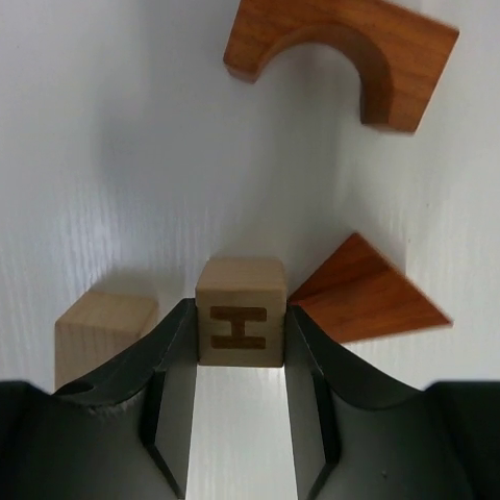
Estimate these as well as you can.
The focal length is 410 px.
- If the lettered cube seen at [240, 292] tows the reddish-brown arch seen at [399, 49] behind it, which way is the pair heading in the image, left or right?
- Left.
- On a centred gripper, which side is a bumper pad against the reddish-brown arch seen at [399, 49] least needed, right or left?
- Left.
